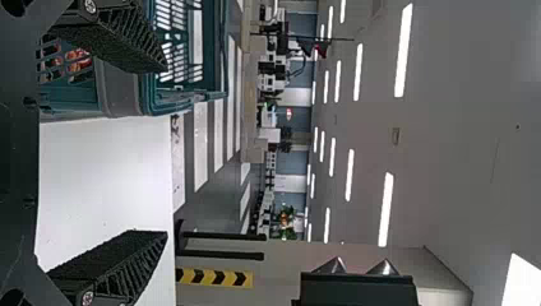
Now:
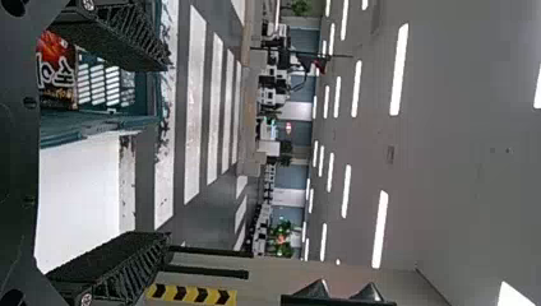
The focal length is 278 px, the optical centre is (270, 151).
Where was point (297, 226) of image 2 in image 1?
[300, 211]
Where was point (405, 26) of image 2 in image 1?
[408, 7]
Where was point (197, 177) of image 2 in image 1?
[205, 165]
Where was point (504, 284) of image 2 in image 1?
[514, 256]
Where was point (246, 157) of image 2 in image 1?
[249, 144]
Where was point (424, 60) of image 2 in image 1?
[429, 40]
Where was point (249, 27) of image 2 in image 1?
[247, 12]
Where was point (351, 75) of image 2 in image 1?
[352, 59]
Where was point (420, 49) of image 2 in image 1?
[425, 29]
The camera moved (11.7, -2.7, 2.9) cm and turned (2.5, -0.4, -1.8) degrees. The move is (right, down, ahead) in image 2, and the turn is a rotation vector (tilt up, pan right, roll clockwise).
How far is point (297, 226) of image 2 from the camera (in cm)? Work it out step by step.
In image 1: (300, 211)
Lens distortion: small
With the camera's turn undone = (300, 211) rotated by (-2.5, 0.4, 1.8) degrees = (300, 225)
Shift in x = 300 - 297 = 3 px, too small to triangulate
Depth: about 1254.7 cm
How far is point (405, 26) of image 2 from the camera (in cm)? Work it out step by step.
In image 1: (408, 7)
Lens distortion: small
With the camera's turn undone = (408, 7) rotated by (-2.5, 0.4, 1.8) degrees = (412, 26)
Shift in x = 412 - 405 = 7 px, too small to triangulate
Depth: about 387.6 cm
